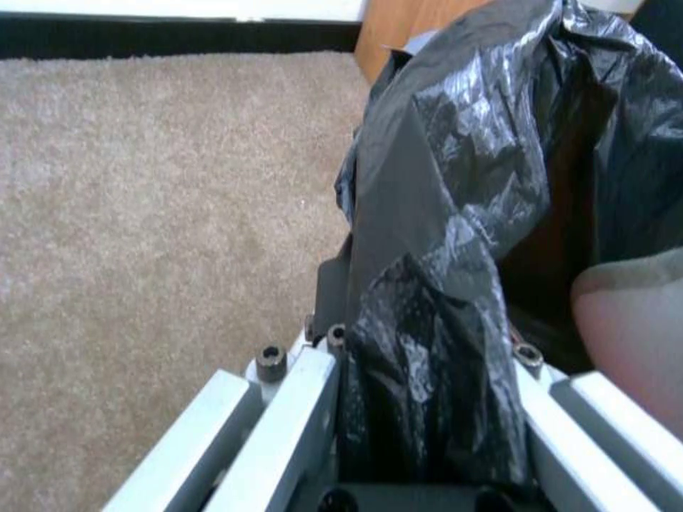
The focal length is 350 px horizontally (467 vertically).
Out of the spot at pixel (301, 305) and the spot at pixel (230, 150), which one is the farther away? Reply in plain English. Of the spot at pixel (301, 305) and the spot at pixel (230, 150), the one sitting further away is the spot at pixel (230, 150).
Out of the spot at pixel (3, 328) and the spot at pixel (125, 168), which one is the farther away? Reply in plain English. Of the spot at pixel (3, 328) and the spot at pixel (125, 168), the one sitting further away is the spot at pixel (125, 168).
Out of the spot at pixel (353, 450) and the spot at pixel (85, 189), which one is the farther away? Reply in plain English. Of the spot at pixel (353, 450) and the spot at pixel (85, 189), the one sitting further away is the spot at pixel (85, 189).
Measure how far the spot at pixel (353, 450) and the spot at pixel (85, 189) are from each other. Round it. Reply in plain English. The distance of the spot at pixel (353, 450) from the spot at pixel (85, 189) is about 19 inches.
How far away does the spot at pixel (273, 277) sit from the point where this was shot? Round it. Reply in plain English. The depth at the spot at pixel (273, 277) is 19 inches.
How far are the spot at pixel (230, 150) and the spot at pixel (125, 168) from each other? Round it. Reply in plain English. The direct distance between the spot at pixel (230, 150) and the spot at pixel (125, 168) works out to 6 inches.
